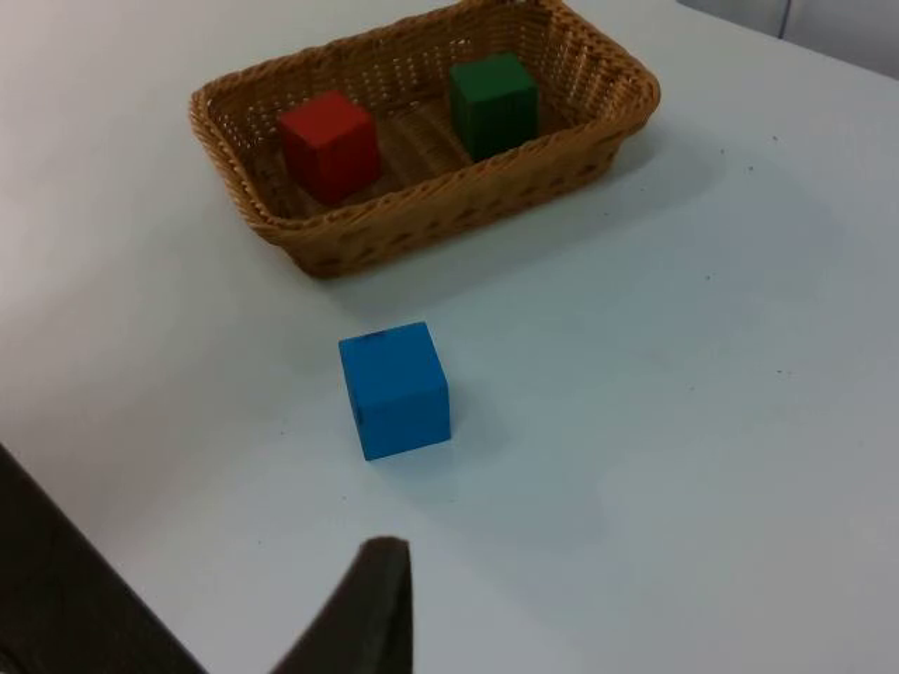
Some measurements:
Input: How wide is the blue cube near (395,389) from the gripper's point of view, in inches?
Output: 2.0in
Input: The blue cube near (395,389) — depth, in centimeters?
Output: 44.1cm
